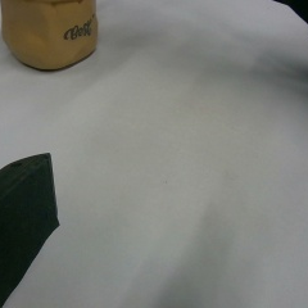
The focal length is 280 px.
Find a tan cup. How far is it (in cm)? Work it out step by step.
Location: (48, 32)
Opposite edges: (2, 35), (96, 35)
Apparent size = 96 - 2 = 94 px
Real size ~ 8.0 cm
Depth = focal length * real size / apparent size = 280 * 8.0 / 94 = 23.8 cm
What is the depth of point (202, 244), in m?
0.17
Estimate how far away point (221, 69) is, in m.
0.30
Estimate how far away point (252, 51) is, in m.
0.34
